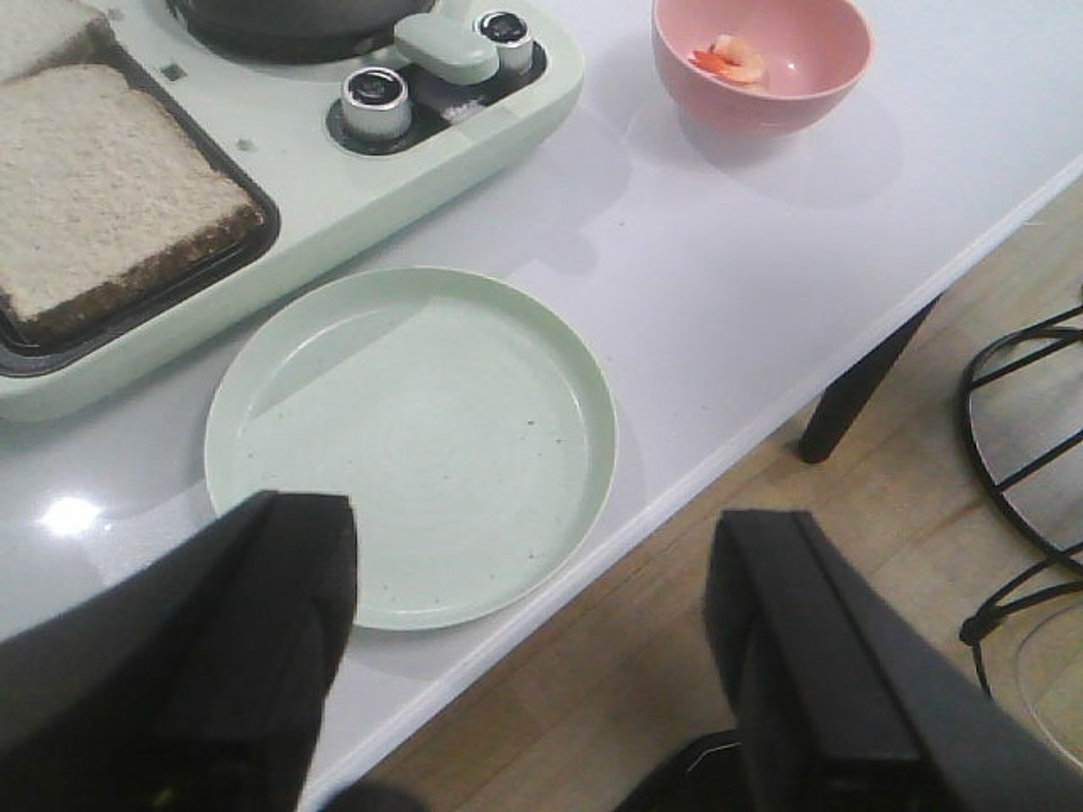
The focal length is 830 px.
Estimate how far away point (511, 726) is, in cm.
106.1
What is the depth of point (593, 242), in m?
0.477
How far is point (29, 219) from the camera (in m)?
0.363
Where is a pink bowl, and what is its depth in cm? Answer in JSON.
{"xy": [814, 43], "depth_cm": 54.0}
